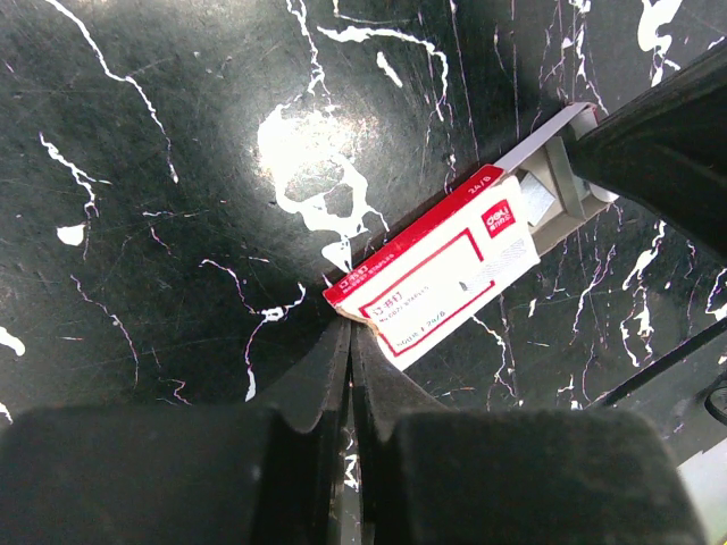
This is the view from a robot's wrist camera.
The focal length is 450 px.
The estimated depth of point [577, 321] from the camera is 201 mm.
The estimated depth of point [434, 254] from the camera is 137 mm.
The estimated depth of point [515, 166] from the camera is 136 mm.
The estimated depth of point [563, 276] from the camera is 184 mm.
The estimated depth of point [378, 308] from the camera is 138 mm.
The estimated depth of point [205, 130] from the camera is 108 mm.
